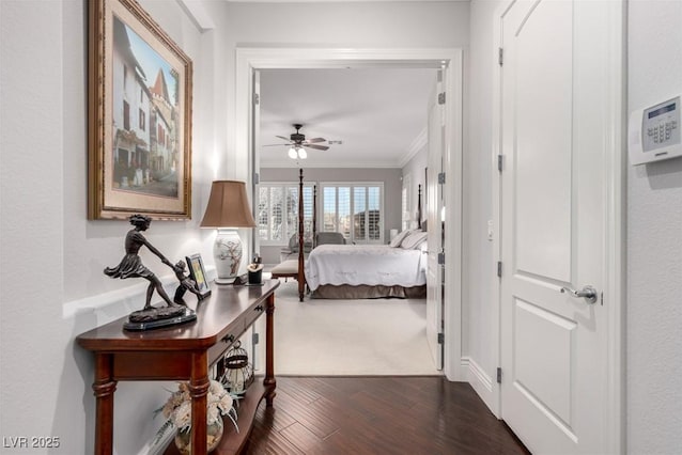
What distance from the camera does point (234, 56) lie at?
101 inches

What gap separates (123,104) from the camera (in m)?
1.46

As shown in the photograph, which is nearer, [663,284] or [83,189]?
[663,284]

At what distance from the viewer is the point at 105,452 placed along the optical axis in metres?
1.18

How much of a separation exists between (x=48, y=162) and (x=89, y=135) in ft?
0.94

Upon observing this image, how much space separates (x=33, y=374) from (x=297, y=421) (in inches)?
55.4

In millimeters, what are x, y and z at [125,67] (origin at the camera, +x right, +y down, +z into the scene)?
(-920, -683, 1471)

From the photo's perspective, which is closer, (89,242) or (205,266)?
(89,242)

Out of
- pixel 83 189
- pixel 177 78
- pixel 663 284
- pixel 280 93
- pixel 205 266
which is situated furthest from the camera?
pixel 280 93

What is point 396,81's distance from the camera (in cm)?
400

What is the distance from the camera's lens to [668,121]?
1.01 m

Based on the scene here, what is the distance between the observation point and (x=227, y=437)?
168 cm

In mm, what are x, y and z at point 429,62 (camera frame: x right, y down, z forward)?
(661, -1237, 2576)

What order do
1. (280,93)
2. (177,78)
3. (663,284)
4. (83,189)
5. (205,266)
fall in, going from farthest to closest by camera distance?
(280,93)
(205,266)
(177,78)
(83,189)
(663,284)

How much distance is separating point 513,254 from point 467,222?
65cm

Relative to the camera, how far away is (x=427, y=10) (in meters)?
2.56

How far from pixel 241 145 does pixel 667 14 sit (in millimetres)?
2337

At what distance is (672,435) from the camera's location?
1.02m

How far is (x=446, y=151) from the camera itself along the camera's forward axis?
2596 millimetres

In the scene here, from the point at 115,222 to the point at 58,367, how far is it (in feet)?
1.95

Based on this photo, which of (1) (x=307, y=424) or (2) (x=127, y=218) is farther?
(1) (x=307, y=424)

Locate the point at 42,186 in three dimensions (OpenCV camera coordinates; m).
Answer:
(-0.90, -0.12, 1.04)

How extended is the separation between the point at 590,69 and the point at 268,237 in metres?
8.48
